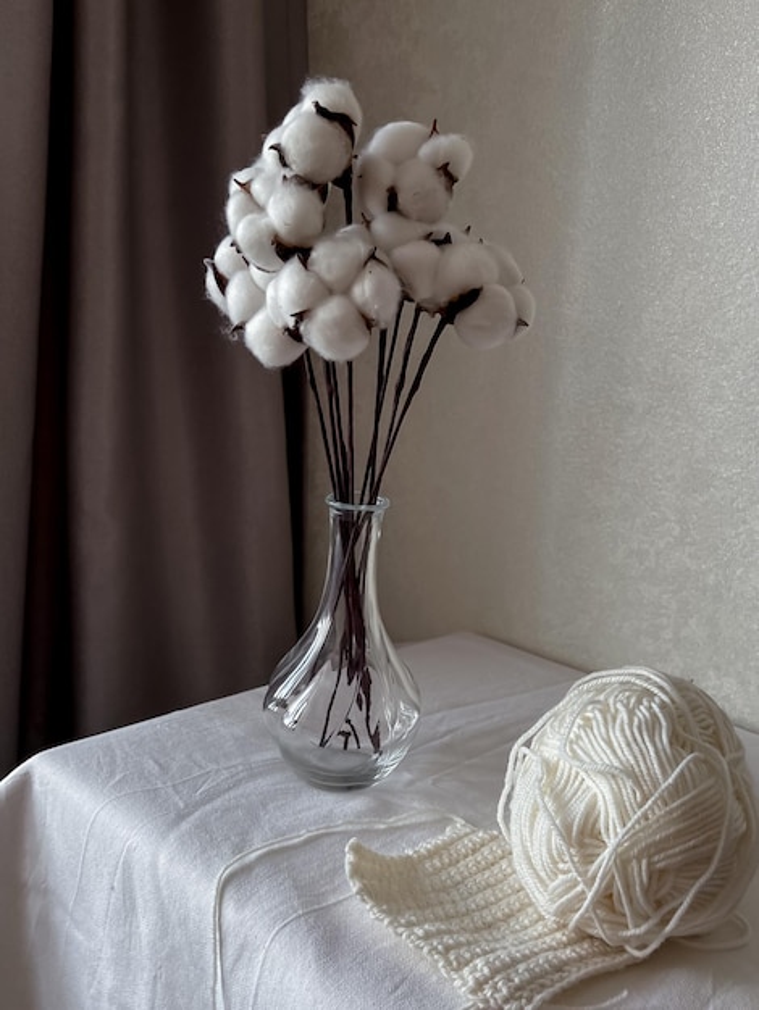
> The white knitted swatch @ (475, 918) — how wide is it in reality? Measure in inches. Round it.
4 inches.
> Planning a pinch grasp on the bouquet of cotton stems: how wide is it? Measure in inches. Round it.
8 inches.
> What does the glass vase measure lengthwise? Measure in inches. Round it.
8 inches.
> need width of the glass vase
Measure in inches. Round it.
4 inches.
